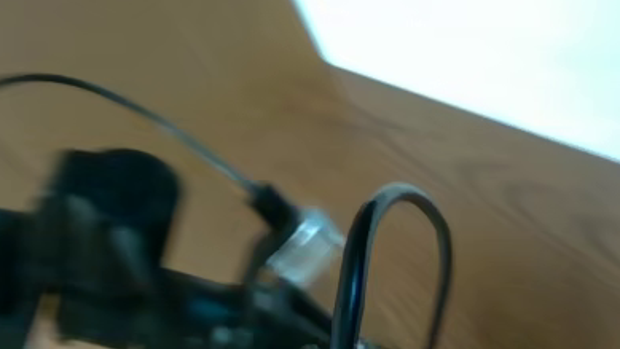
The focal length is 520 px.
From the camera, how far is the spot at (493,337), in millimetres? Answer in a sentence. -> Looking through the camera, the spot at (493,337) is about 552 mm away.
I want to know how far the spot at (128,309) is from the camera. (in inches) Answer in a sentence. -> The spot at (128,309) sits 11.6 in from the camera.
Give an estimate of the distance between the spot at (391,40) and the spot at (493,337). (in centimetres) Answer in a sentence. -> The spot at (493,337) lies at a distance from the spot at (391,40) of about 53.9 cm.
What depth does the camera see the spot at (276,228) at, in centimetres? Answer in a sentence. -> The spot at (276,228) lies at roughly 32.5 cm from the camera.
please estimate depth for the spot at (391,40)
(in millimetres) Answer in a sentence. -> Looking through the camera, the spot at (391,40) is about 899 mm away.
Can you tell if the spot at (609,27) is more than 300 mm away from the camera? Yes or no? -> Yes.
